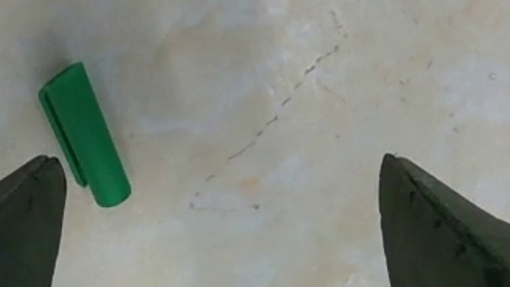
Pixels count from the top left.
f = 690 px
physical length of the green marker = 41mm
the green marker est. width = 15mm
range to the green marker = 187mm
